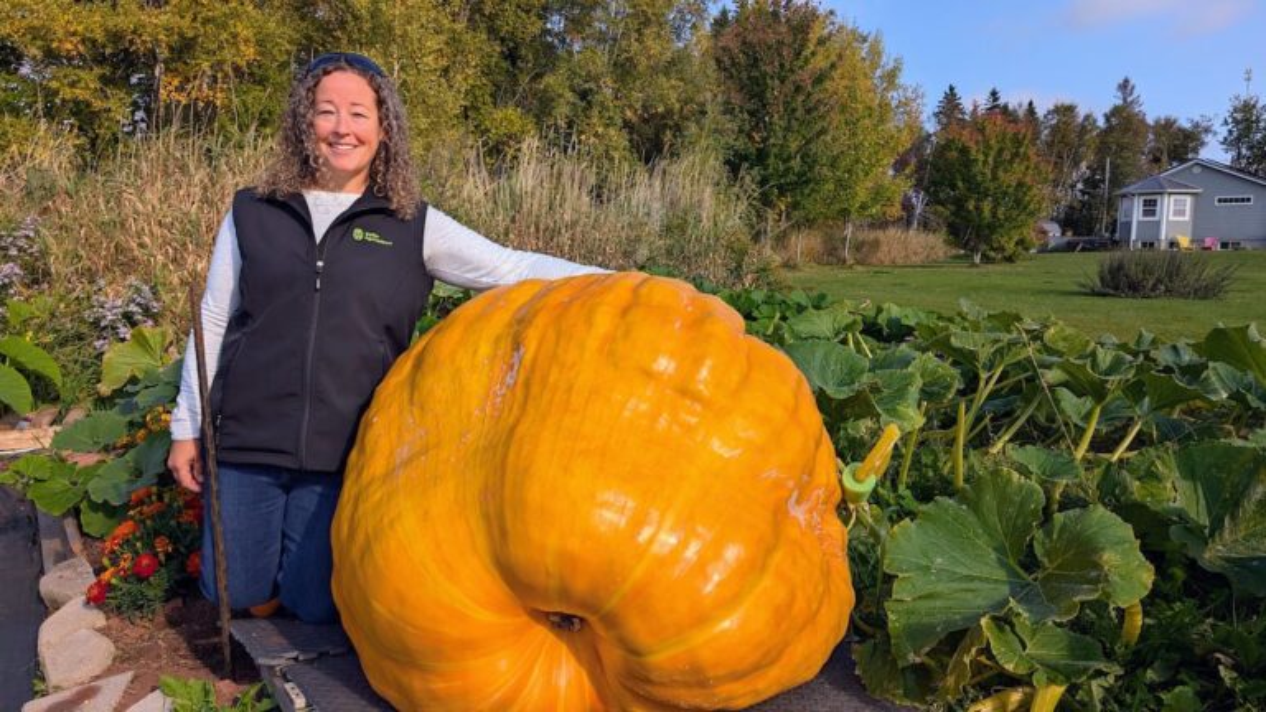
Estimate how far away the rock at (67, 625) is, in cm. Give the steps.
Edge pixels: (36, 647), (104, 615)
Actual size ≈ 24.0 cm
Size in the image = sqrt((104 - 36)^2 + (647 - 615)^2) = 75 px
Focal length ≈ 910 px
Depth = focal length * actual size / size in the image = 910 * 24.0 / 75 = 291.2 cm
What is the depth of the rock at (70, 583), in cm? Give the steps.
Edge pixels: (39, 595), (92, 570)
Actual size ≈ 20.7 cm
Size in the image = sqrt((92 - 39)^2 + (595 - 570)^2) = 59 px
Depth = focal length * actual size / size in the image = 910 * 20.7 / 59 = 319.3 cm
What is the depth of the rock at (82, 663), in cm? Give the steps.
Edge pixels: (44, 676), (113, 642)
Actual size ≈ 22.8 cm
Size in the image = sqrt((113 - 44)^2 + (676 - 642)^2) = 77 px
Depth = focal length * actual size / size in the image = 910 * 22.8 / 77 = 269.5 cm
